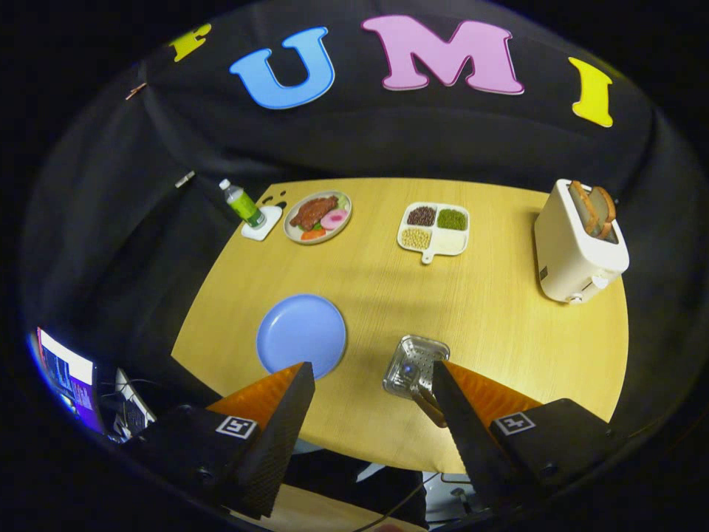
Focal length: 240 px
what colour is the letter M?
pink
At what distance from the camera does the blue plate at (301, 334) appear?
47.5cm
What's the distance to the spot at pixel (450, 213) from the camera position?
53.8cm
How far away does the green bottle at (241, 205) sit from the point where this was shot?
65.3cm
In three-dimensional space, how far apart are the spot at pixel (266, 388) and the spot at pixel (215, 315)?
59.6cm
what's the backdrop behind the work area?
It's black fabric with big colourful letters on it.
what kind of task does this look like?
tabletop food handling or serving
